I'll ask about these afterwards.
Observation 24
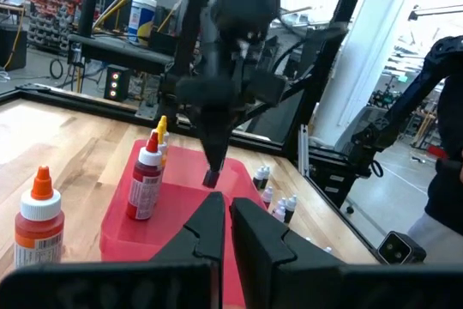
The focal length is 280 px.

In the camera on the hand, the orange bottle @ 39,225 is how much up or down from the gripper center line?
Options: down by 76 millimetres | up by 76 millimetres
down by 76 millimetres
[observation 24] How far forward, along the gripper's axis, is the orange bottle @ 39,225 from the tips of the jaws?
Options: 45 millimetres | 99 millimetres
99 millimetres
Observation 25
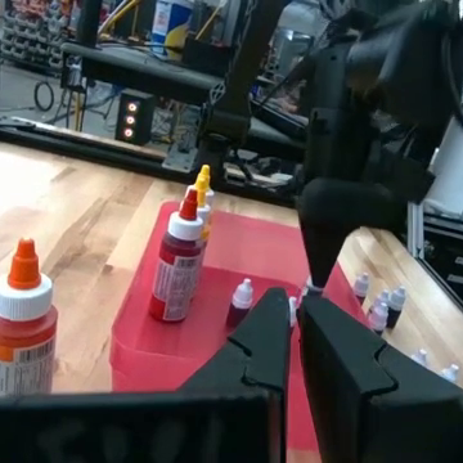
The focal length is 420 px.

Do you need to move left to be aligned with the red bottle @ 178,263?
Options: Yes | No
Yes
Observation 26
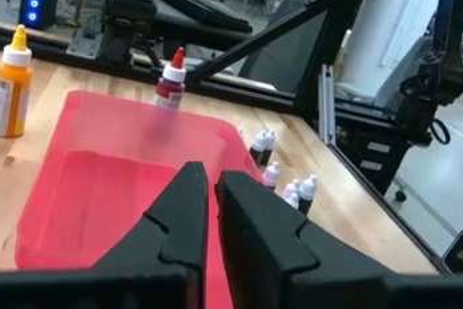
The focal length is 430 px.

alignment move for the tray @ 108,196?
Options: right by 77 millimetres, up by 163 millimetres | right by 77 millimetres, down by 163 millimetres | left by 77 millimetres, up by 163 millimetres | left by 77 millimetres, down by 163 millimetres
left by 77 millimetres, down by 163 millimetres
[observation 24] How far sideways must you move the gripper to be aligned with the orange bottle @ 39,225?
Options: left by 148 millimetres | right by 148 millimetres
left by 148 millimetres
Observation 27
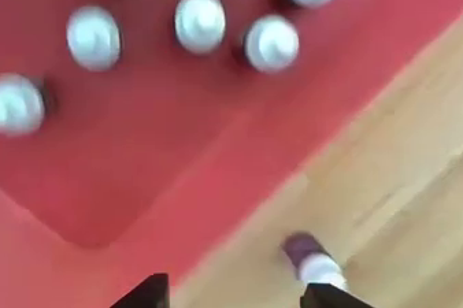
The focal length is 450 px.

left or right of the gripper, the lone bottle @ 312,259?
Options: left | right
right
